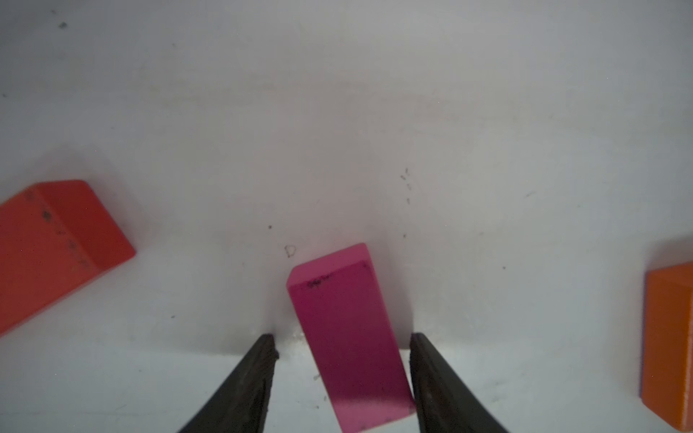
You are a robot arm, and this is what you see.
Is the spot at pixel (410, 173) more than 7 centimetres from where the picture was taken?
Answer:
Yes.
For this image, determine the depth of the spot at pixel (126, 70). [centimeters] Number only.
Answer:
7.5
need distance the spot at pixel (397, 148) to the spot at pixel (629, 75)
[centimeters] Number only.
Answer:
7.9
Tell me the distance from the viewpoint to the spot at pixel (397, 148). [centimeters] Number only.
Answer:
8.3
So how far away from us is the spot at pixel (323, 247) in this picture, in centimeters? Number only.
Answer:
8.9
Guess how far the spot at pixel (528, 109) is from the lens. [centimeters] Number only.
Answer:
8.1
From this vantage point, how far off is the spot at pixel (629, 75), in centimeters? Number only.
Answer:
8.0
Find the distance between the spot at pixel (447, 351) and the camera. [centimeters] Number only.
Answer:
10.0
